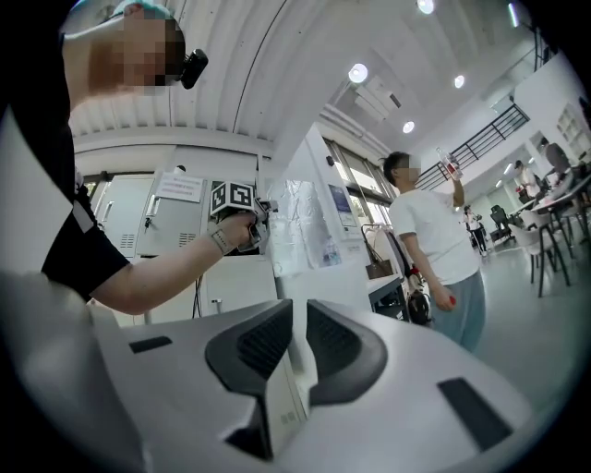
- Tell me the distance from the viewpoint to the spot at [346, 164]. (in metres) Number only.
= 3.472
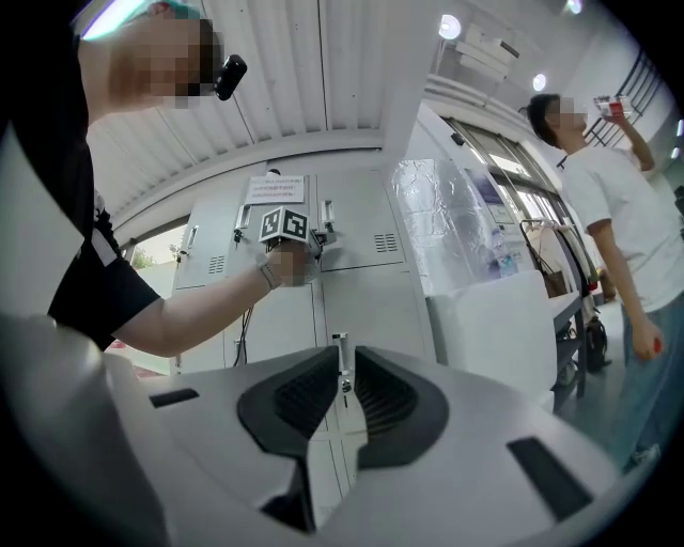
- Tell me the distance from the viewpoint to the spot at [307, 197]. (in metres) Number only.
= 0.562
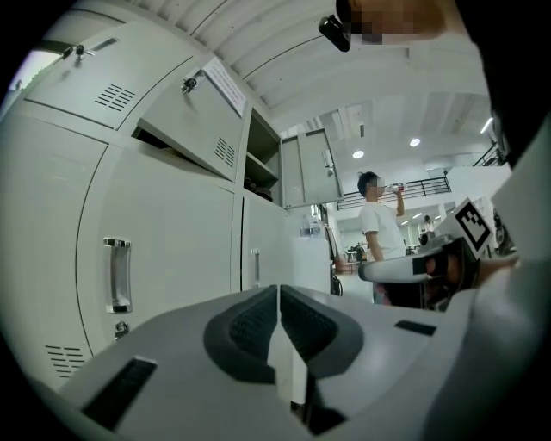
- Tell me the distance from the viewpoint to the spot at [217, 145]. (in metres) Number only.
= 0.283
